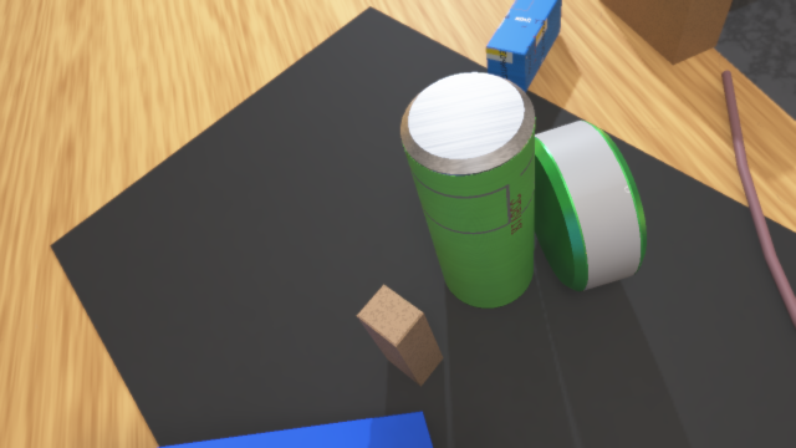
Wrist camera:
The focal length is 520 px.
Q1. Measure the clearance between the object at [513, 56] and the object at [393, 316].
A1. 7.8 in

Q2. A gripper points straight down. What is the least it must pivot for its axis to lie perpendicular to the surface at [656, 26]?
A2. 90°

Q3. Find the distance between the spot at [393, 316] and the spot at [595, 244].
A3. 3.8 in

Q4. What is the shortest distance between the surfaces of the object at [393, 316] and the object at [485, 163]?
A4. 1.3 in

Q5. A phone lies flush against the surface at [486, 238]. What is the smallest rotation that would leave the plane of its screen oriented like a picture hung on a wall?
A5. 0°

